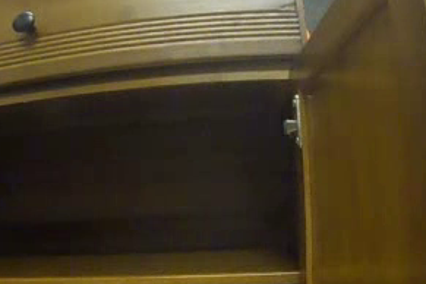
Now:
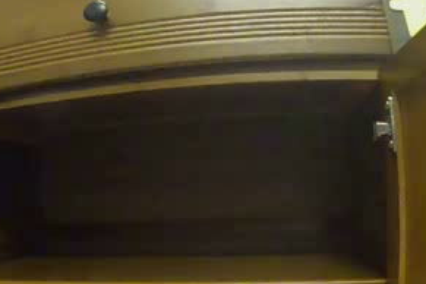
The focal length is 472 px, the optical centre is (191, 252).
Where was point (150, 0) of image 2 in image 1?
[84, 8]
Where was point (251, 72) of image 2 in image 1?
[165, 77]
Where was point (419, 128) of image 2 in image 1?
[319, 125]
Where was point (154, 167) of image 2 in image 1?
[93, 168]
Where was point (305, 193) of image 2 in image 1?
[239, 191]
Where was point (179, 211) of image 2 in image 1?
[117, 210]
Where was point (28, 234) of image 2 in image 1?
out of view
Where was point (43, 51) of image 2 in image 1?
out of view
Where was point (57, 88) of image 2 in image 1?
out of view
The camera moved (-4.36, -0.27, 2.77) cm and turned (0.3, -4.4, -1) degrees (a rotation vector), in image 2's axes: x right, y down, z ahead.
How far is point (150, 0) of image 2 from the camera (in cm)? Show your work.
Match in image 1: (84, 8)
Lens distortion: too large to triangulate
Depth: about 41.1 cm
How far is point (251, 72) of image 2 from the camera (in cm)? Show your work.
Match in image 1: (165, 77)
Lens distortion: too large to triangulate
Depth: about 40.1 cm
